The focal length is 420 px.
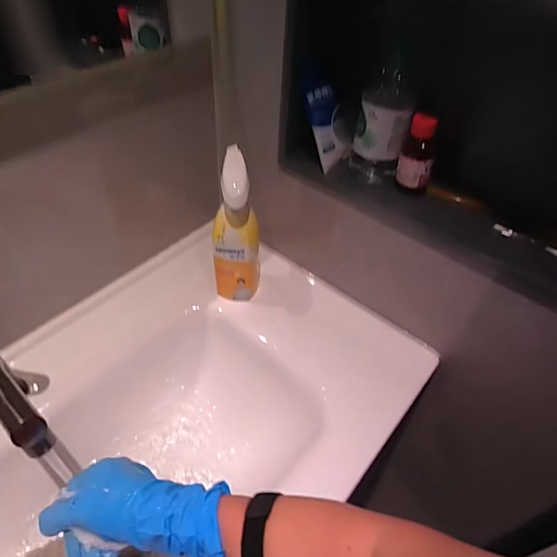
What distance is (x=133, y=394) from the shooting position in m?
0.657

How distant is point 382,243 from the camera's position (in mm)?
636

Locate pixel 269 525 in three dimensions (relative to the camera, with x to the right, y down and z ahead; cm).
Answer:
(-0.7, 20.2, 34.2)

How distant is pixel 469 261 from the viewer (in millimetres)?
568

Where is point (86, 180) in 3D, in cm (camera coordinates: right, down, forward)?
(-37.4, -19.2, 81.6)

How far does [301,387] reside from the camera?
62.1 centimetres

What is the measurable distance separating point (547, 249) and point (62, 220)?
87.7 centimetres

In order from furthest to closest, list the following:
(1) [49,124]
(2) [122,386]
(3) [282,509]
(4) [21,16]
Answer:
1. (4) [21,16]
2. (2) [122,386]
3. (1) [49,124]
4. (3) [282,509]

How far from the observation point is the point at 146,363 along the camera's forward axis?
673 mm

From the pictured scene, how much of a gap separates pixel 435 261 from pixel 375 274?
0.329ft

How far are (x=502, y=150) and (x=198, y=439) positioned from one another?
0.630 meters

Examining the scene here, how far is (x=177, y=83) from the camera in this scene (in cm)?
68.8

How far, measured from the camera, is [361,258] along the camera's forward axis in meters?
0.676

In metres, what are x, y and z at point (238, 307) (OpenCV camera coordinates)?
(-0.066, 0.048, 0.693)

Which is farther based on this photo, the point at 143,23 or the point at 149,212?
the point at 149,212

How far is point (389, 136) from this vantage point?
1.783ft

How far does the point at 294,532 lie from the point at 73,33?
107.2 centimetres

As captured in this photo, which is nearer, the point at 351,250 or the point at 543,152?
the point at 543,152

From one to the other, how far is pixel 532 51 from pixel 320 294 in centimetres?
44.0

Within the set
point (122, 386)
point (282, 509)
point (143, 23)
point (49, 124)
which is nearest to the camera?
point (282, 509)

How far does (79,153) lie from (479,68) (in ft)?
2.242

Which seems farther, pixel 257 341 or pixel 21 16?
pixel 21 16

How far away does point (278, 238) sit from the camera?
0.744m
